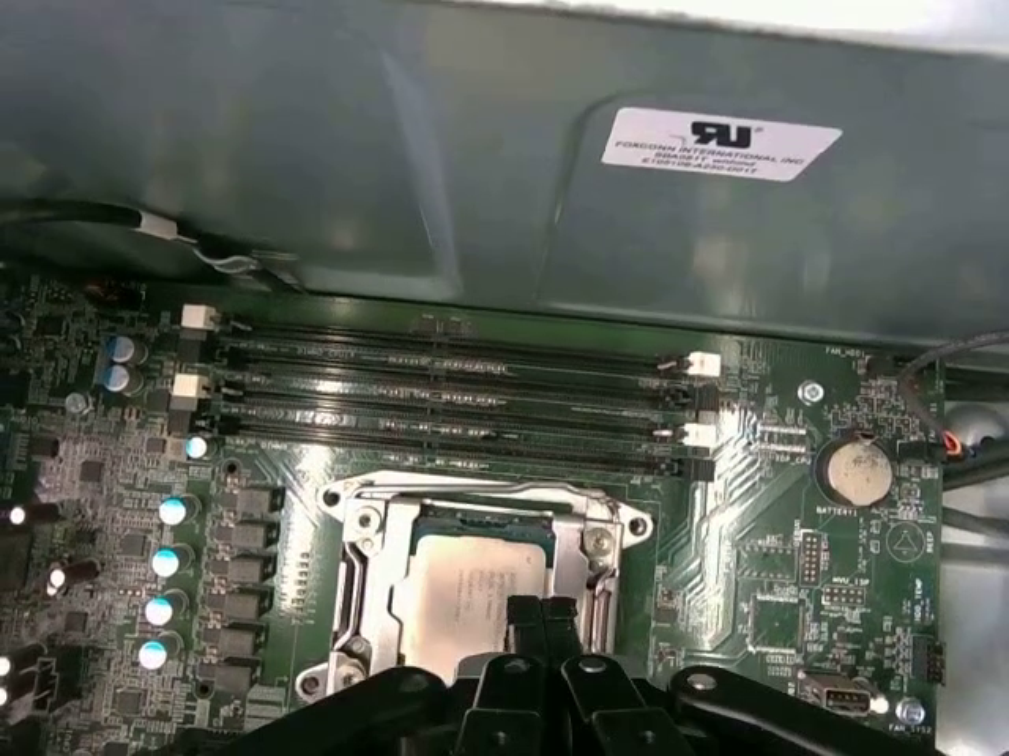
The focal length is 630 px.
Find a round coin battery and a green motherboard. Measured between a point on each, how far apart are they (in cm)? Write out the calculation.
Round coin battery: at (855, 470), depth ≈ 18.9 cm
Green motherboard: at (757, 605), depth ≈ 19.1 cm
Difference in the image plane ≈ 5.1 cm
Depth difference = 19.1 - 18.9 = 0.2 cm
Straight-line distance = sqrt(difference in the image plane^2 + depth difference^2) = sqrt(5.1^2 + 0.2^2) = 5.1 cm
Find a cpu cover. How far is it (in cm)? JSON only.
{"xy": [481, 511], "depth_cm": 18.8}
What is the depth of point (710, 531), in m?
0.19
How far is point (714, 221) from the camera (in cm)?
11.7
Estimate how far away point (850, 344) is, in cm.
19.9
